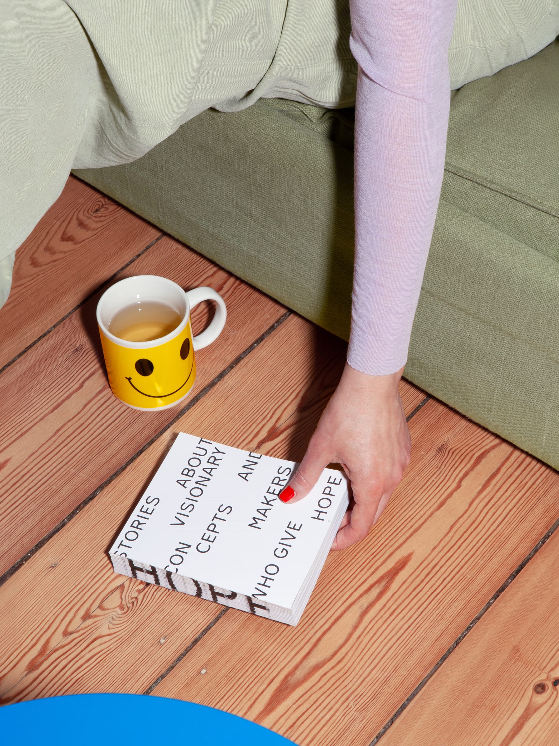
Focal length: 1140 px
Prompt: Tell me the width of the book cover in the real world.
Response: Something like 154 millimetres.

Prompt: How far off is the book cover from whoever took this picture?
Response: The camera is 861 millimetres from the book cover.

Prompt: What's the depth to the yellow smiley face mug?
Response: Maybe 952 millimetres.

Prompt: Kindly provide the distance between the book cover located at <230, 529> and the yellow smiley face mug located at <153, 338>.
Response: They're about 185 millimetres apart.

